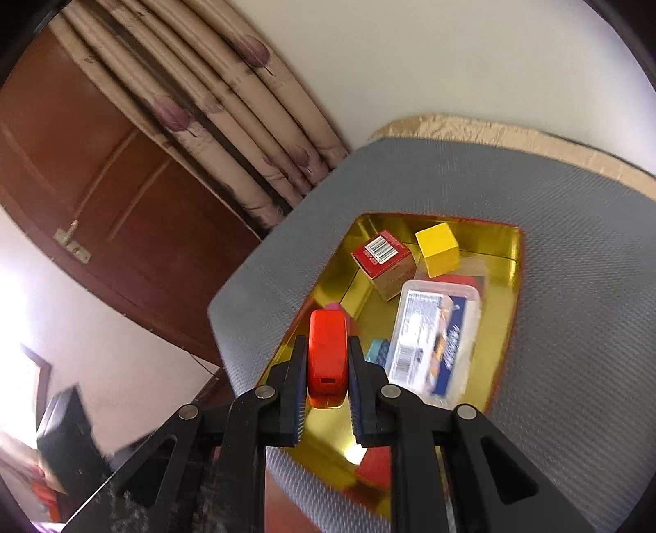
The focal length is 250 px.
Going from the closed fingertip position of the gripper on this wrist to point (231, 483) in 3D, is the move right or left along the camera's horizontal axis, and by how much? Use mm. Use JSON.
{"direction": "left", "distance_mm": 22}

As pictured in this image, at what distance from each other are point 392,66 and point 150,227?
2.700ft

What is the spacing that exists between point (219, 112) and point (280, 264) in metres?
0.489

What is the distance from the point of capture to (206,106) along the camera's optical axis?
0.491m

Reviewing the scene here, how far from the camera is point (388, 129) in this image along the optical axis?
0.455m

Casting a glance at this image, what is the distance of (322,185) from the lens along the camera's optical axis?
461 mm

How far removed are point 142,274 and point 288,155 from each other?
629 millimetres

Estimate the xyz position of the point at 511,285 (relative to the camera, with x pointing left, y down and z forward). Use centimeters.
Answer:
(-16.3, 0.6, 17.9)

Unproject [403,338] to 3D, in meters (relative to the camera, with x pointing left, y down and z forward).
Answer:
(-0.053, 0.041, 0.167)

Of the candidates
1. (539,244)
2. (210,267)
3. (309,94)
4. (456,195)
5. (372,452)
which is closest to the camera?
(372,452)

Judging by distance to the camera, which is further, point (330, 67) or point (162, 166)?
point (162, 166)

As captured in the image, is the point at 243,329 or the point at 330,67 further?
the point at 330,67

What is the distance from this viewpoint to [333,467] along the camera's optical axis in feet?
0.539

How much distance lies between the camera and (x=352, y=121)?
0.607 m

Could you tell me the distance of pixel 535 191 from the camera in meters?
0.206

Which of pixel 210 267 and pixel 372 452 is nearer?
pixel 372 452

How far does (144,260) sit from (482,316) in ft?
3.000

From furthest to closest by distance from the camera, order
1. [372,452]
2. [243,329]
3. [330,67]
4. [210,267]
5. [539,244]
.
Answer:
[210,267]
[330,67]
[243,329]
[539,244]
[372,452]

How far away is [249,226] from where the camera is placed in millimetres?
707

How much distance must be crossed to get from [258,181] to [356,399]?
0.724 m

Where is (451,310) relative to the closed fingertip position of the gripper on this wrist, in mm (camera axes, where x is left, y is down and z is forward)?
(-81, -15, 22)

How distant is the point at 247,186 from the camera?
25.88 inches

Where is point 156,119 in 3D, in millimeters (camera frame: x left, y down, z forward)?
(458, -429, 458)

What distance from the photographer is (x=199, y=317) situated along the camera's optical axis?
0.880 metres

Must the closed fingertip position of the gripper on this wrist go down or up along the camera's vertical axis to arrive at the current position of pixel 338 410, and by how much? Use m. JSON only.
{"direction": "down", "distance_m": 0.083}

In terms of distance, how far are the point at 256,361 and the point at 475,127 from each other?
19.50 inches

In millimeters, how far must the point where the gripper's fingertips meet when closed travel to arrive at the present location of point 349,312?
133
